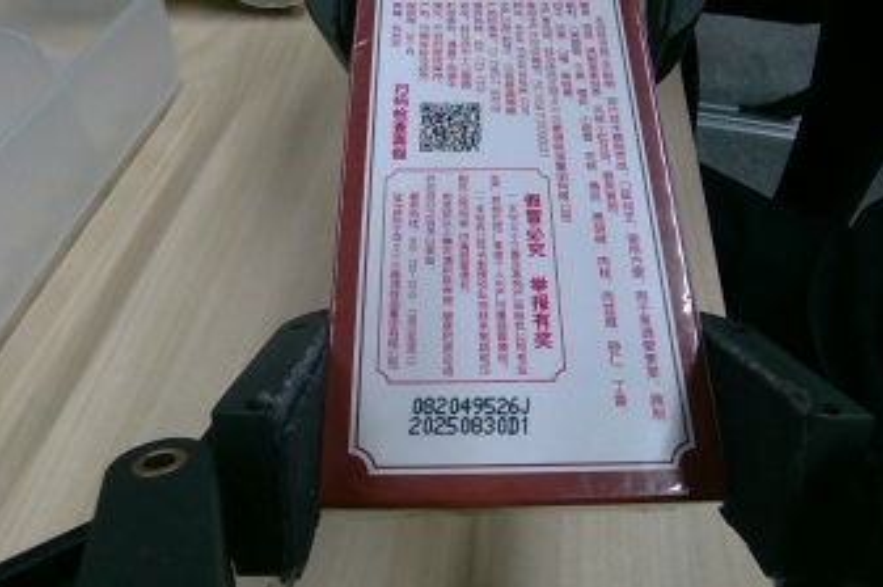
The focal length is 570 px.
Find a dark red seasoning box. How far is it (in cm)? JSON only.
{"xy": [517, 397], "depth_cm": 8.4}
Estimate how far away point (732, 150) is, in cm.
114.4
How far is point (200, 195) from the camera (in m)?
0.23
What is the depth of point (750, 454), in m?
0.08
